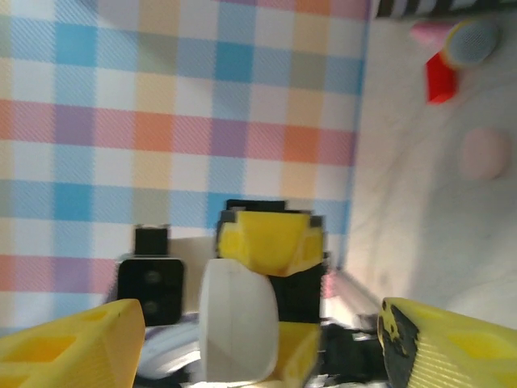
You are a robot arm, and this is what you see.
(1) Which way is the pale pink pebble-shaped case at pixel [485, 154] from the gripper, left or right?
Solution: right
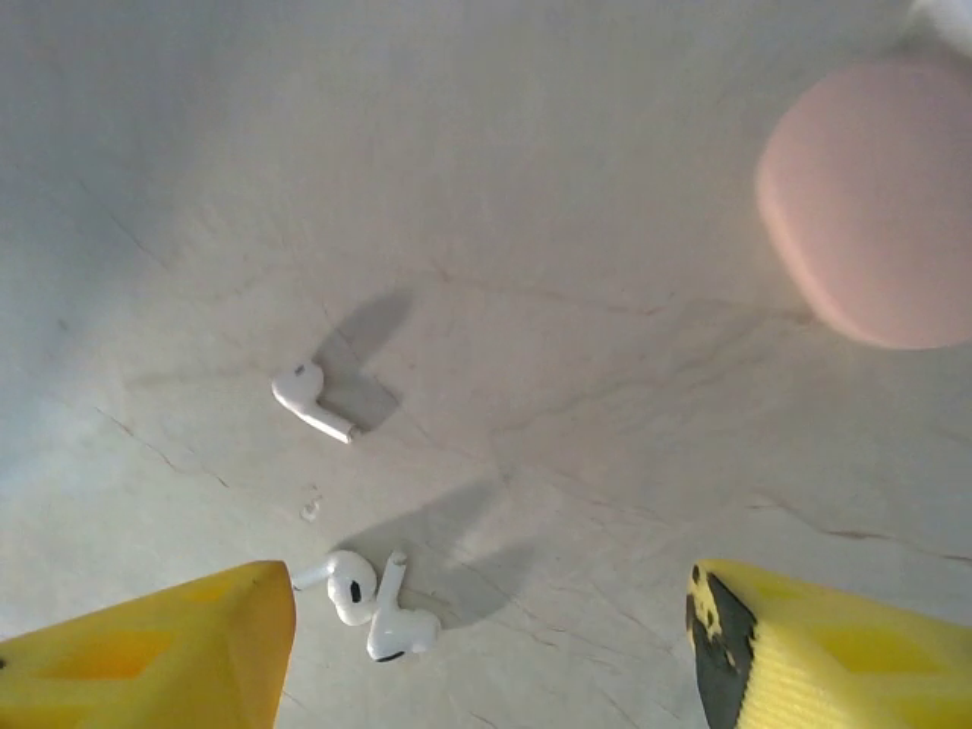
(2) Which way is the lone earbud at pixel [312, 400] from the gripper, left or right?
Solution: left
